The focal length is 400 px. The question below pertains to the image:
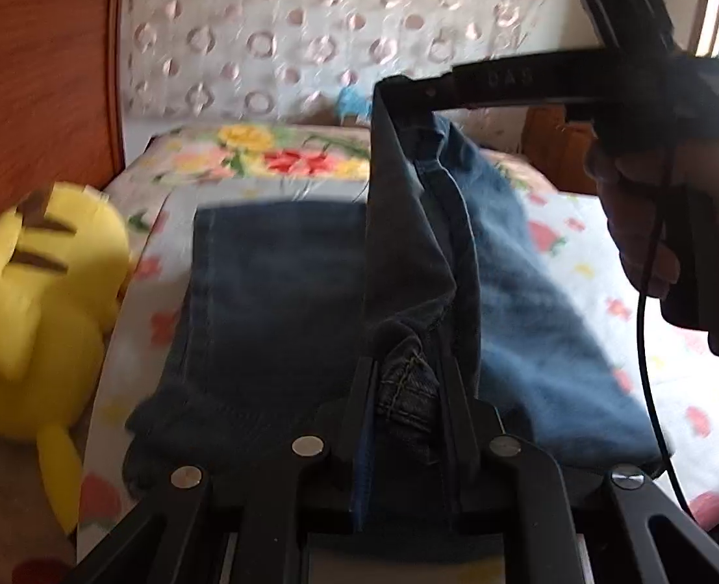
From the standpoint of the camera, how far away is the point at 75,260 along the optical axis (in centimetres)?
43.6

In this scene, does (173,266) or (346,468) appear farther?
(173,266)

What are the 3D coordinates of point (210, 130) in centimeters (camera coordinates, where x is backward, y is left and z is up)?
(-122.5, 51.6, 53.1)

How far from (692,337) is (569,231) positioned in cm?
19.9

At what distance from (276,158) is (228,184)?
779mm

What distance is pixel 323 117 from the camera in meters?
1.922

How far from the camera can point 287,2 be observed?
152.0cm

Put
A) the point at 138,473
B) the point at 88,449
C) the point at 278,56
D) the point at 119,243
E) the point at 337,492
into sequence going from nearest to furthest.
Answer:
1. the point at 337,492
2. the point at 138,473
3. the point at 88,449
4. the point at 119,243
5. the point at 278,56

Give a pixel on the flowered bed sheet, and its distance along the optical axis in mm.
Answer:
(586,227), 462 mm

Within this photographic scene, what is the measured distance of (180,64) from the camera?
5.307 feet

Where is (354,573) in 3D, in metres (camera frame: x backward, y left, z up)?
(-0.155, 0.006, -0.130)

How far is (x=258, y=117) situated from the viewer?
186.8 cm

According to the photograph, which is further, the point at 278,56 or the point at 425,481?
the point at 278,56

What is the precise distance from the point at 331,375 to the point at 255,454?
0.217 feet

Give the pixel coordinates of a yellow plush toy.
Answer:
[26, 304]

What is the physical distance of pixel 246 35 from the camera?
1591mm

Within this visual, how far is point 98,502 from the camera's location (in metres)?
0.158

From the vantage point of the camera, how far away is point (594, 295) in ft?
1.134

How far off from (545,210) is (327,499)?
0.496 meters
